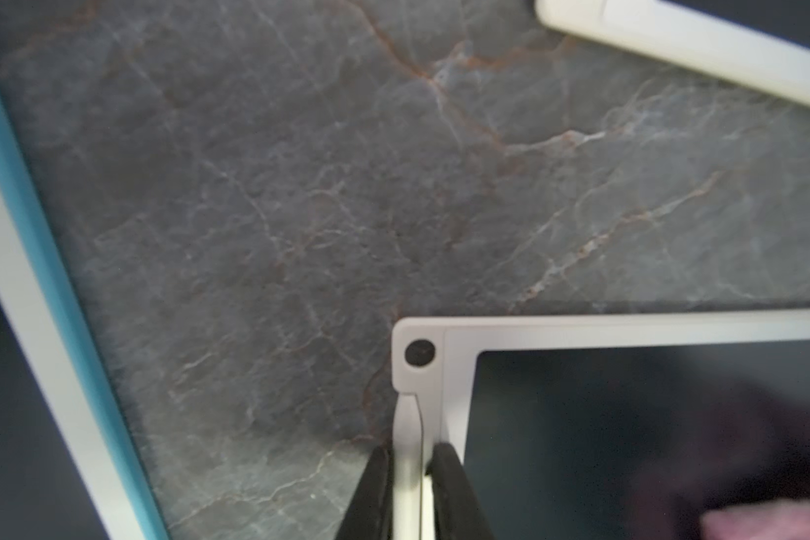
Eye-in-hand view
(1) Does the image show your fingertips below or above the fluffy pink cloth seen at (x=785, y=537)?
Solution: Above
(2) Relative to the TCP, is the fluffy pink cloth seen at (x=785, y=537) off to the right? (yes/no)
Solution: Yes
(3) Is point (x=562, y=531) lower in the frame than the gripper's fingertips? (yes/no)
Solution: Yes
